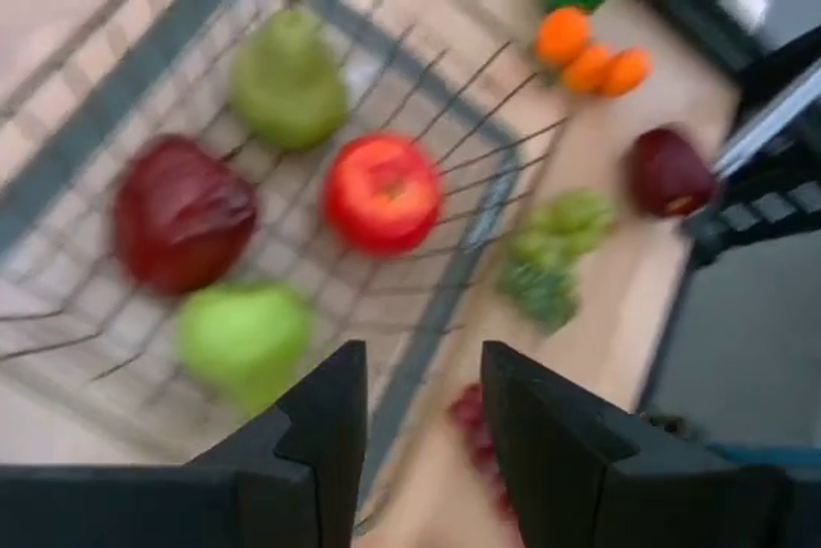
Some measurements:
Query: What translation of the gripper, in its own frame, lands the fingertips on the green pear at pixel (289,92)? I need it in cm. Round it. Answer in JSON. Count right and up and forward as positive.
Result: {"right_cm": -6, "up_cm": 6, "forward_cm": 22}
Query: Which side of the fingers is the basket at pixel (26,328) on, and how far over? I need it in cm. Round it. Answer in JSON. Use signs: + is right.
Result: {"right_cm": -21}
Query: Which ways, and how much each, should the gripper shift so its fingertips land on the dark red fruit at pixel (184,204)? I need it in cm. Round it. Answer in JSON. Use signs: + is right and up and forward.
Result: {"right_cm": -11, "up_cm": 0, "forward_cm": 16}
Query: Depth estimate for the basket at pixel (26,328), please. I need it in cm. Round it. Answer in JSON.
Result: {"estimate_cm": 28}
